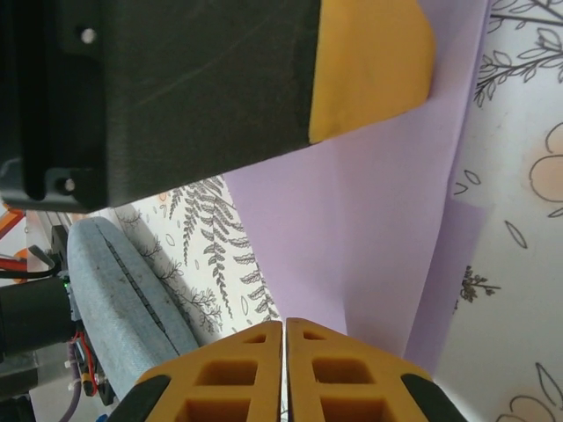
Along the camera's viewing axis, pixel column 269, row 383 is 0.06 m out.
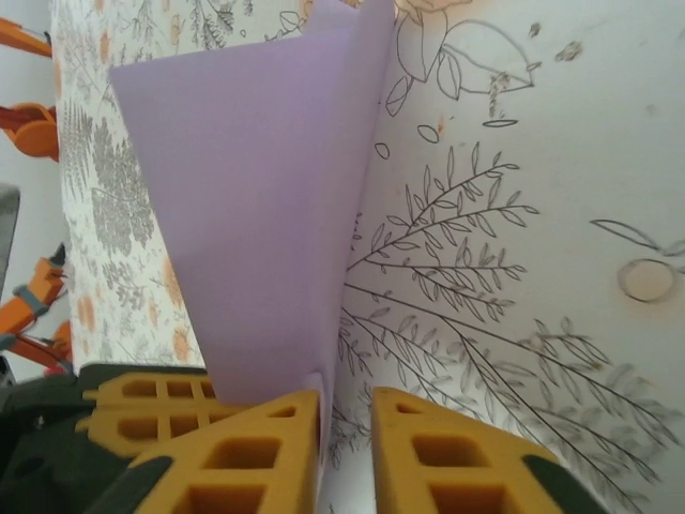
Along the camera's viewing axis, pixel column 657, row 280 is 0.07 m out.
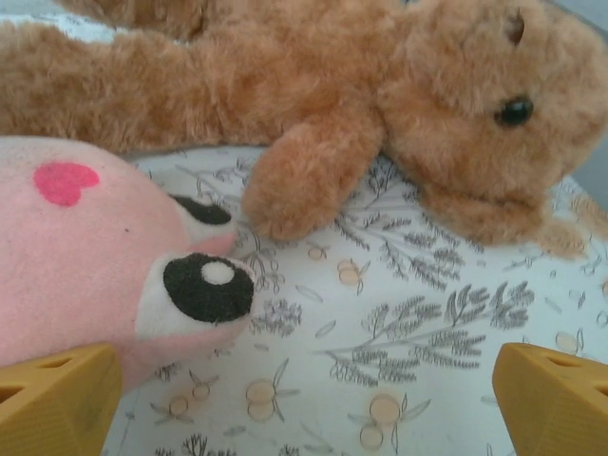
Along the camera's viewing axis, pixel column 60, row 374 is 0.08 m out.
